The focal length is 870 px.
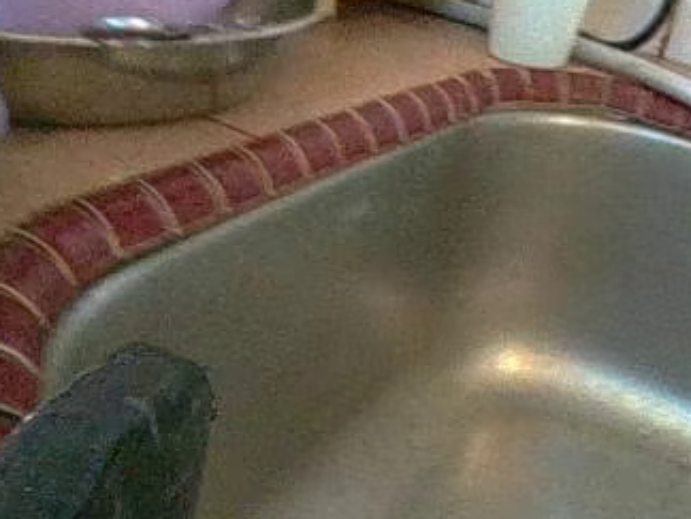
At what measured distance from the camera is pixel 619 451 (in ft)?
1.261

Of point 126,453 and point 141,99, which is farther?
point 141,99

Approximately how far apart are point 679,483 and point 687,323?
0.073 m

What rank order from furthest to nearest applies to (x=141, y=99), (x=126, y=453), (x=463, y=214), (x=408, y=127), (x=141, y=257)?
(x=463, y=214) > (x=408, y=127) > (x=141, y=99) > (x=141, y=257) > (x=126, y=453)

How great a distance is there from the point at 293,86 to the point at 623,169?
0.505 feet

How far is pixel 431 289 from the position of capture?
1.215ft

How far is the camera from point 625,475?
0.374 meters

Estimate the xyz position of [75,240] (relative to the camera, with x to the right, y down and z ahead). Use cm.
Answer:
(-6.3, -0.4, 21.1)

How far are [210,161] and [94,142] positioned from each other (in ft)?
0.105

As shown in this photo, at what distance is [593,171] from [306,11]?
0.493 feet

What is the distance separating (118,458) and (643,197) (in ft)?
1.114

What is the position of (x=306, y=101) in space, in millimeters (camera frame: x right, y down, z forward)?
(-13, -54, 306)

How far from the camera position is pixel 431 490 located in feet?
1.171

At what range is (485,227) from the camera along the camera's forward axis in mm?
377

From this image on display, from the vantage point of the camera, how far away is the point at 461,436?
381 millimetres

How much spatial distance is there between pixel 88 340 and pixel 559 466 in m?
0.245

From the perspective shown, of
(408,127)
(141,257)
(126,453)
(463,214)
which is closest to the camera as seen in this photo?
(126,453)

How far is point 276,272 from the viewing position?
27.4 cm

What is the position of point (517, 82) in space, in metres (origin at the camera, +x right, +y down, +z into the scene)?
(0.075, -0.077, 0.375)

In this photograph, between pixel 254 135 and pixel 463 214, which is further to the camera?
pixel 463 214

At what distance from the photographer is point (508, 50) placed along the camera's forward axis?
0.386 metres

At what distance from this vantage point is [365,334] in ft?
1.112

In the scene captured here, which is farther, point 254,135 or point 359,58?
point 359,58
